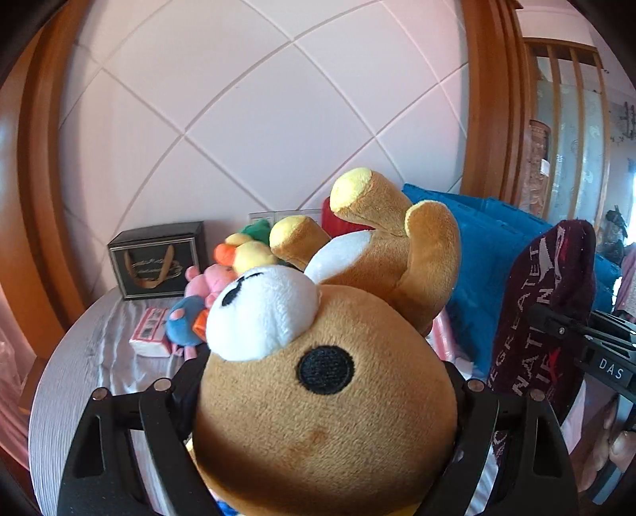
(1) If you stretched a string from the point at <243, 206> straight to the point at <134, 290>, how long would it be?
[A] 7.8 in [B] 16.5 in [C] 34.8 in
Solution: B
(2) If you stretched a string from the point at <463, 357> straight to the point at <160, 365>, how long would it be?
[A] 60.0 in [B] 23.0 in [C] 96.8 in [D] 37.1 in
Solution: B
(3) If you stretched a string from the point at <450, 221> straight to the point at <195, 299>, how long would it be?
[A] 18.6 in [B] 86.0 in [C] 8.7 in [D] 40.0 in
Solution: A
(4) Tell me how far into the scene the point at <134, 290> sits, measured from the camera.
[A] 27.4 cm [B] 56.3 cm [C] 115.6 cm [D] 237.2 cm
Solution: B
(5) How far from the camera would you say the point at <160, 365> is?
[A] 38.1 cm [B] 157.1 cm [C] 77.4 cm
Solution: A
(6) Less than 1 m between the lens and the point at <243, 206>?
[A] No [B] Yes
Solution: B
